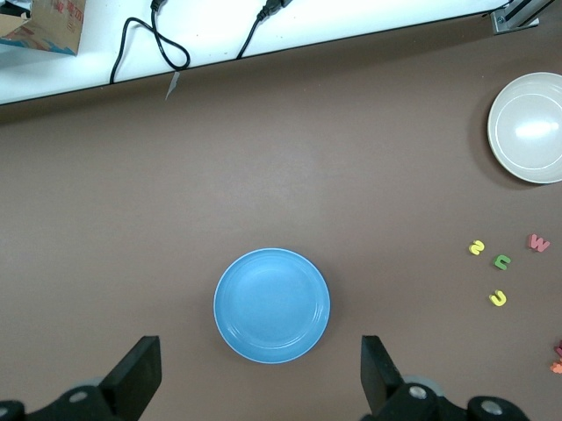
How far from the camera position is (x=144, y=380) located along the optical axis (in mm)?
132

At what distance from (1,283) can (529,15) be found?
103.2 cm

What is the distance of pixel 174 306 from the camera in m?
0.60

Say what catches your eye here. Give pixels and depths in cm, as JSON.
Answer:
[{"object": "blue plate", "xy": [272, 304], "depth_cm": 59.8}]

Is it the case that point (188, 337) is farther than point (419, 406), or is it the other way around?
point (188, 337)

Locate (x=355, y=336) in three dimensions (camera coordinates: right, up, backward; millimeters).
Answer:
(128, -218, -606)

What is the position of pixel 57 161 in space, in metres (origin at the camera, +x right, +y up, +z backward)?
(-0.402, 0.094, -0.599)

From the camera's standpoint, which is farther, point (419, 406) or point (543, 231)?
point (543, 231)

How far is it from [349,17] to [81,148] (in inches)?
21.17

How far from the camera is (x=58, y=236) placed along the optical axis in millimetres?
597

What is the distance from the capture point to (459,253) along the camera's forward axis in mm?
612

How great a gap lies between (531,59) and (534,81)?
4.6 centimetres

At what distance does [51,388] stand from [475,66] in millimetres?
954

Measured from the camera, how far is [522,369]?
0.61m

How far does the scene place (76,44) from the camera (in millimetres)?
600

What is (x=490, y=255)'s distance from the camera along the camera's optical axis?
2.011 feet

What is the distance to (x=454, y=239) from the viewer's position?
2.008ft
